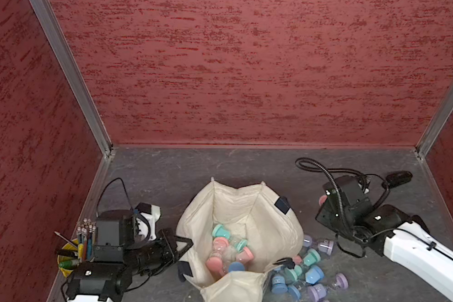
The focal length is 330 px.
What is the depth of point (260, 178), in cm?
113.7
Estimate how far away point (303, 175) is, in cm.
115.8
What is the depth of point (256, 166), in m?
1.181
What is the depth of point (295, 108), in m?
1.127
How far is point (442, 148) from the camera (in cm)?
116.1
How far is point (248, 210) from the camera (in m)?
0.937
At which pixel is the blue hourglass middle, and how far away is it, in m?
(315, 274), 0.894 m
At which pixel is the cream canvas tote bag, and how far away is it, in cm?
(253, 212), 96.5 cm
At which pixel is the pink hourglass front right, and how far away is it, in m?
(216, 264), 0.871 m
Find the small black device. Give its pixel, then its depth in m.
(394, 179), 1.098 m
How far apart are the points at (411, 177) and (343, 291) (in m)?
0.487
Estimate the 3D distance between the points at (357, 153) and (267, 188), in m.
0.540
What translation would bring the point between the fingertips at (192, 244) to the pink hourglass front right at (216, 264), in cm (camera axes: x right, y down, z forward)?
4.4, 7.6, 11.2
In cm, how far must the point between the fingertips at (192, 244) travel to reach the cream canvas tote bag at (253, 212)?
25.5
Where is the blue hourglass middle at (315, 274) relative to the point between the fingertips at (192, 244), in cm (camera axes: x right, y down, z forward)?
30.8, 11.0, 13.5
